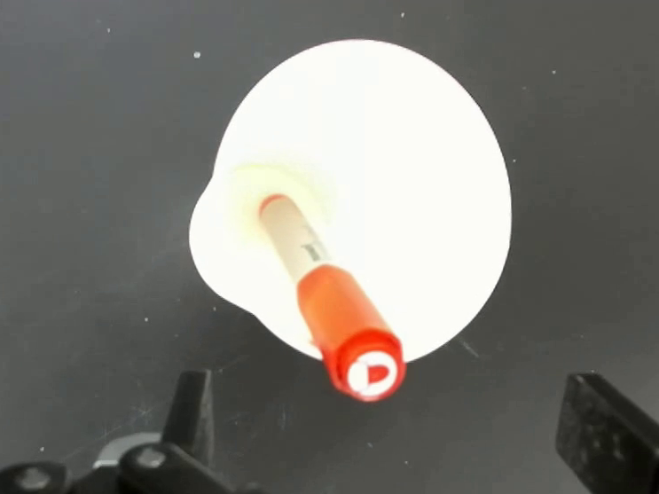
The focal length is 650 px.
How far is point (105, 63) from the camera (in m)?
0.258
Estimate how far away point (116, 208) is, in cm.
26.2
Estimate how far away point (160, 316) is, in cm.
27.0
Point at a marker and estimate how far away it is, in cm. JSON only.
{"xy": [354, 338], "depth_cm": 14.9}
